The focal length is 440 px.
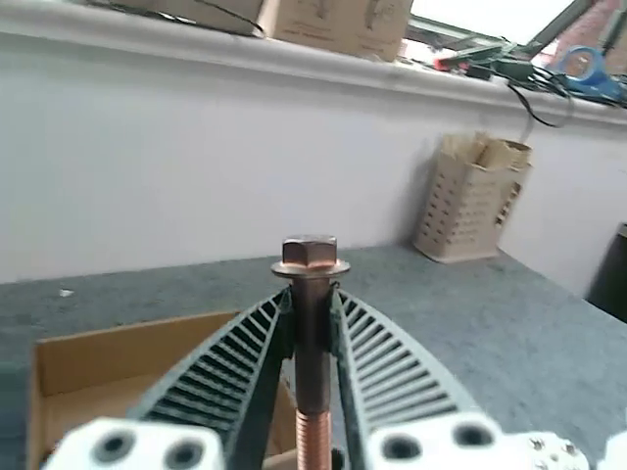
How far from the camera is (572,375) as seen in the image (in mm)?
485

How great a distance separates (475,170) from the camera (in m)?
0.627

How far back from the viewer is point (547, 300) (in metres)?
0.648

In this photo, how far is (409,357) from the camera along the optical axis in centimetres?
9.3

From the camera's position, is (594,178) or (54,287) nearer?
(54,287)

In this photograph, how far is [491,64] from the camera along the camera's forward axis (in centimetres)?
68.2

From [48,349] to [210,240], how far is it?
9.85 inches

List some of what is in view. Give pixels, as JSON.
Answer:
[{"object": "copper bolt", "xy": [311, 295]}]

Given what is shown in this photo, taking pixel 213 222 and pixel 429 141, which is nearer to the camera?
pixel 213 222

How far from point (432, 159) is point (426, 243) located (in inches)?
5.21

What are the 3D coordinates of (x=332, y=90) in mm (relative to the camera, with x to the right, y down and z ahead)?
(24, -177, 543)

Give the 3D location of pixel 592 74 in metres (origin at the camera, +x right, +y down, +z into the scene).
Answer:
(0.494, -0.284, 0.784)

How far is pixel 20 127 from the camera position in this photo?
1.299 ft

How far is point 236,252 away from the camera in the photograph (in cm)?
57.6

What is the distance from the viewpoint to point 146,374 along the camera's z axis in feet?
1.212

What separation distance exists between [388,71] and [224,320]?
1.209 feet

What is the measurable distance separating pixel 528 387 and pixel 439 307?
5.56 inches

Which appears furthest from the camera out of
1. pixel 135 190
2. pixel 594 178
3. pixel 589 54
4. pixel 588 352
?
pixel 594 178
